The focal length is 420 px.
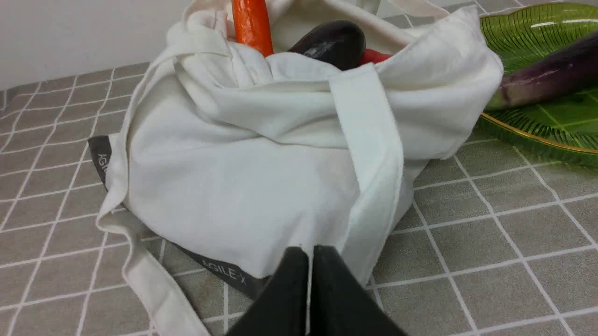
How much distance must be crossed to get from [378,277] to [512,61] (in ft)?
0.956

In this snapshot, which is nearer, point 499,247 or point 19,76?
point 499,247

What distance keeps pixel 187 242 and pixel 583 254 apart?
0.250 m

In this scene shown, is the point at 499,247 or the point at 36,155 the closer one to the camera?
the point at 499,247

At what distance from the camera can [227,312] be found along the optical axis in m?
0.276

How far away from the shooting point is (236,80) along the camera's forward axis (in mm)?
239

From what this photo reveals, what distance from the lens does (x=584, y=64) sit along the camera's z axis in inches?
14.18

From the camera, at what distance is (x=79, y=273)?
0.320m

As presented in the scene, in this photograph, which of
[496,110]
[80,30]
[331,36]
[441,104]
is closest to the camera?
[441,104]

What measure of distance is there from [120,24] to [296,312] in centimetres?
55.7

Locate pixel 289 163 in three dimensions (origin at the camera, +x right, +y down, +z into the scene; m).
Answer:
(-0.006, -0.005, 0.232)

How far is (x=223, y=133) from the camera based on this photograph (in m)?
0.239

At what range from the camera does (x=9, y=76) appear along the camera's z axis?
579mm

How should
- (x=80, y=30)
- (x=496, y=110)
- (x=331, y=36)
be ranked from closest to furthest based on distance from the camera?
(x=331, y=36), (x=496, y=110), (x=80, y=30)

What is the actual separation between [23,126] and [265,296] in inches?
20.47

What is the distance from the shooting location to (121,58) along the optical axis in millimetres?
571

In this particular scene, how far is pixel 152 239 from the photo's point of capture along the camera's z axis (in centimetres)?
33.4

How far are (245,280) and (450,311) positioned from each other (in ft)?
0.405

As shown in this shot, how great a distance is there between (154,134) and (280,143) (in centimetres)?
7.4

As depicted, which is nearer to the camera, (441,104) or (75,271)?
(441,104)

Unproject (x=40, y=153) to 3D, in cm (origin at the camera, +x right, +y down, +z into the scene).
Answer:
(-27.4, -2.1, 44.8)

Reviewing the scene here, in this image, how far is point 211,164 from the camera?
0.789ft

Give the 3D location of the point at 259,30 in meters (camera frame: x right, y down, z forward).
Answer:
(-0.026, -0.093, 0.274)
